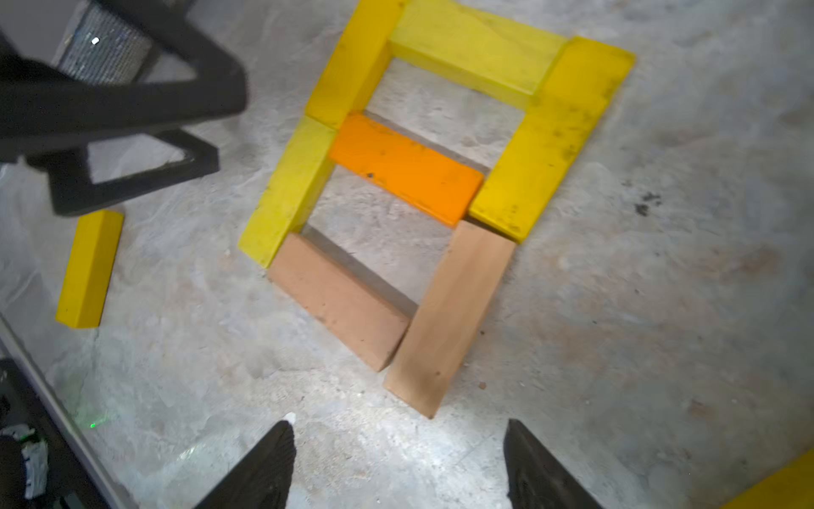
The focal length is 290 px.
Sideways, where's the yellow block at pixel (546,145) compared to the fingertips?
right 7.2 cm

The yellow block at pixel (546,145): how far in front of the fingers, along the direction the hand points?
~8.7 cm

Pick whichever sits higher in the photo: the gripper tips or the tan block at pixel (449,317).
the tan block at pixel (449,317)

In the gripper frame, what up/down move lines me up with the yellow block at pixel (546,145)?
up 7.6 cm

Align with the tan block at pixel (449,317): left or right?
right

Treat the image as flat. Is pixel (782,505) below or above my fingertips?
below

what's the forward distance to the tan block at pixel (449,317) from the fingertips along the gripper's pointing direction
~5.6 cm

